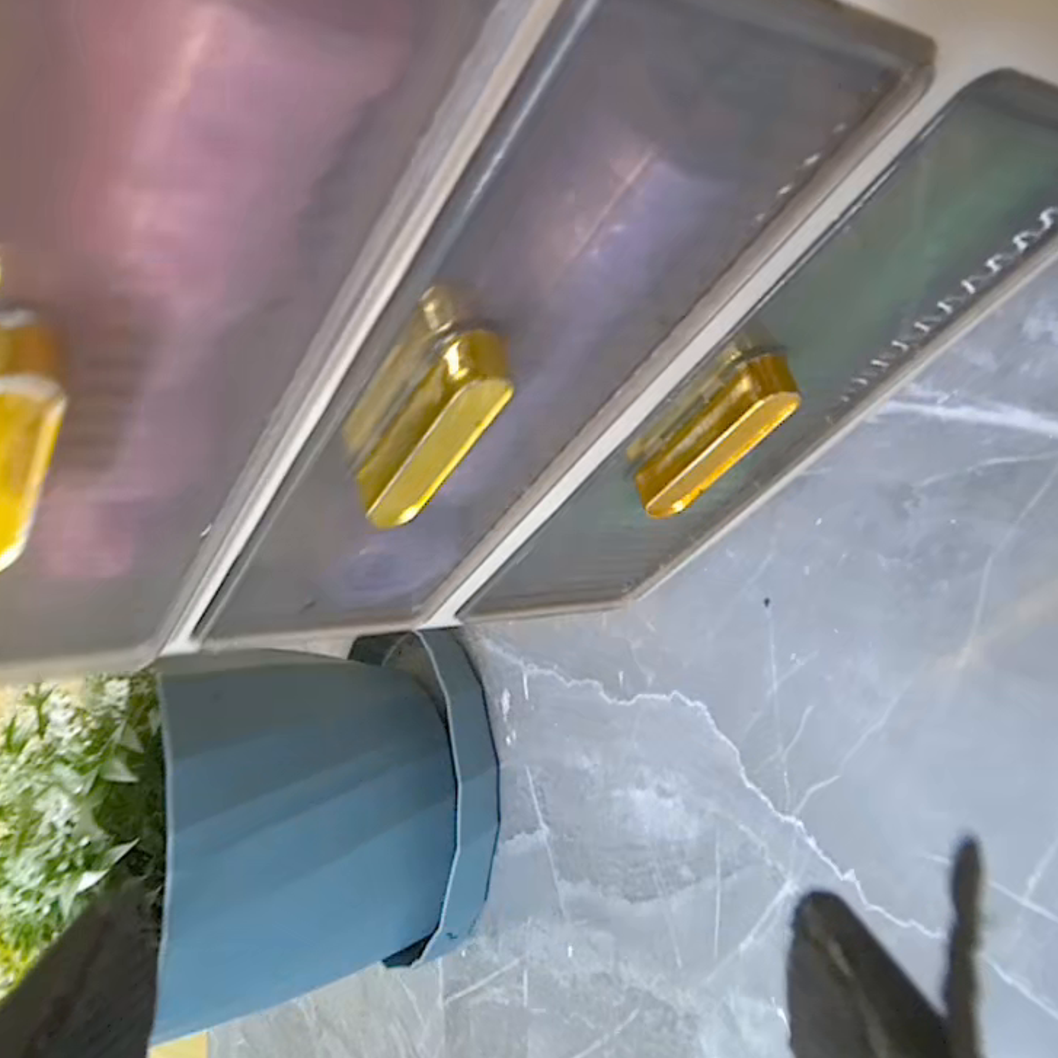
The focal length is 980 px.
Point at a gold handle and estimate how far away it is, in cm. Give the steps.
Position in the image: (747, 400)
Opposite edges: (642, 499), (786, 362)
Span in the image = sqrt((786 - 642)**2 + (499 - 362)**2) = 199 px
True span ~ 4.5 cm
Distance from the camera = focal length * true span / span in the image = 980 * 4.5 / 199 = 22.2 cm
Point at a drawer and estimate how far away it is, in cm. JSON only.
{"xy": [708, 85], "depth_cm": 14.0}
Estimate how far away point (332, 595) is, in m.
0.221
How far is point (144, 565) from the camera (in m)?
0.183
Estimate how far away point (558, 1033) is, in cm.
33.8
